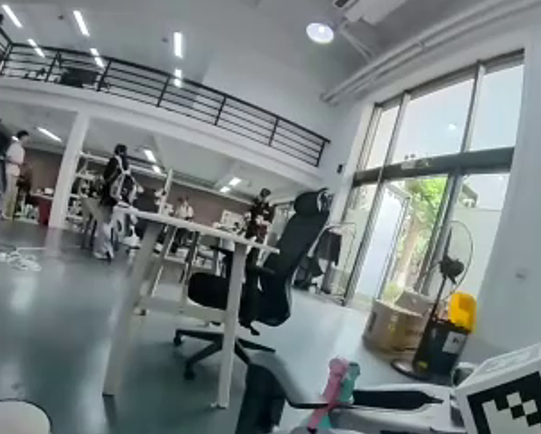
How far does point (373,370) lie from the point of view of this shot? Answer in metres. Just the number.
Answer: 1.85
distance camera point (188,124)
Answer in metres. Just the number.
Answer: 5.55
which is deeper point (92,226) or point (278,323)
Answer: point (92,226)
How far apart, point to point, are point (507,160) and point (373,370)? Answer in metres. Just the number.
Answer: 2.84
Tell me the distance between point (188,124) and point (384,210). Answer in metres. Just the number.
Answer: 4.08
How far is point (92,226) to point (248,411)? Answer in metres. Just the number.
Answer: 4.55
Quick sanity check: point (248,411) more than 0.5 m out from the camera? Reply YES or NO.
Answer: NO
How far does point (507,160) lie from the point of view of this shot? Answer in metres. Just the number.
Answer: 2.55
